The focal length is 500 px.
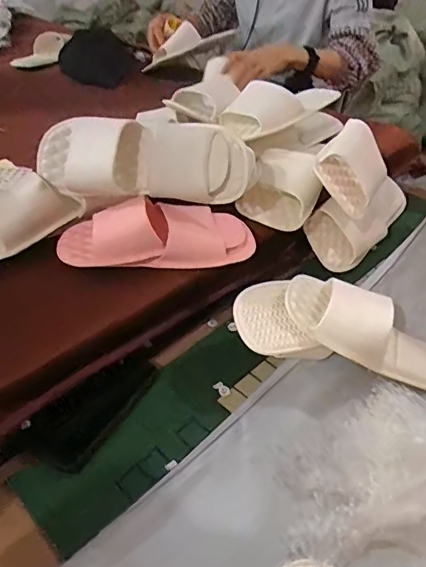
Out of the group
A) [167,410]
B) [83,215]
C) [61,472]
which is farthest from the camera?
[83,215]

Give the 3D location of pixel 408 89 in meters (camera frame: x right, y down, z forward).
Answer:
(0.835, -0.827, 2.167)

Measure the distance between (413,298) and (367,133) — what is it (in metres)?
0.252

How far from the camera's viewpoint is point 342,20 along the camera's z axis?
1.156 meters

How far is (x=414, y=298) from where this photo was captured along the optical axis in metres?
0.740

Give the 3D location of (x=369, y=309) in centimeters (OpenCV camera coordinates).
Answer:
(17.6, 2.9, 57.0)

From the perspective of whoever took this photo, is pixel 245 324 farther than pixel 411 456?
Yes

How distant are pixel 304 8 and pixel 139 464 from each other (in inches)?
43.72

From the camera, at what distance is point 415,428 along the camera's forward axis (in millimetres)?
541

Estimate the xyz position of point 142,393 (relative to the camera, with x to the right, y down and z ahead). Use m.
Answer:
(-0.086, 0.133, 0.594)

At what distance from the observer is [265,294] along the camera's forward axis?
0.620 m

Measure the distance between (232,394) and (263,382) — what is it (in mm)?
43

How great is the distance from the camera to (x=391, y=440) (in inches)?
20.82

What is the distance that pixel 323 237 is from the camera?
770 millimetres

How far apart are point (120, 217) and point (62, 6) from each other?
185.7 centimetres

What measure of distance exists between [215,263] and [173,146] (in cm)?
15.1

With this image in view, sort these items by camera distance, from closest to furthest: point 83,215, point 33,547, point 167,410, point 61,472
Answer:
1. point 33,547
2. point 61,472
3. point 167,410
4. point 83,215

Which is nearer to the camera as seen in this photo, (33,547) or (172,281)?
(33,547)

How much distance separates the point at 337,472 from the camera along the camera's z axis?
0.510 m

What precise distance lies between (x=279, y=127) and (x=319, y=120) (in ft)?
0.500

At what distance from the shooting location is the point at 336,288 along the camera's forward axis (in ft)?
1.975

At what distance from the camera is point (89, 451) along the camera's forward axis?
0.540m

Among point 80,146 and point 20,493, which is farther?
point 80,146
